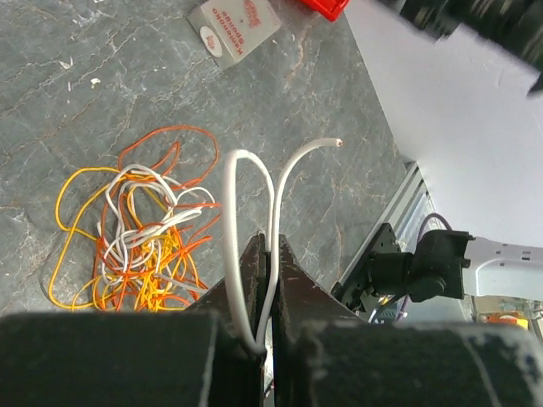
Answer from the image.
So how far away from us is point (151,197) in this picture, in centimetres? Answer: 35.5 centimetres
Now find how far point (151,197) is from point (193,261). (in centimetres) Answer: 7.4 centimetres
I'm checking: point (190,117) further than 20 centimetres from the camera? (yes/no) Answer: yes
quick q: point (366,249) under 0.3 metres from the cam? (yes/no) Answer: no
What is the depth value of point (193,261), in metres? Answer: 0.379 metres
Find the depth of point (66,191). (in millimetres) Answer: 302 millimetres
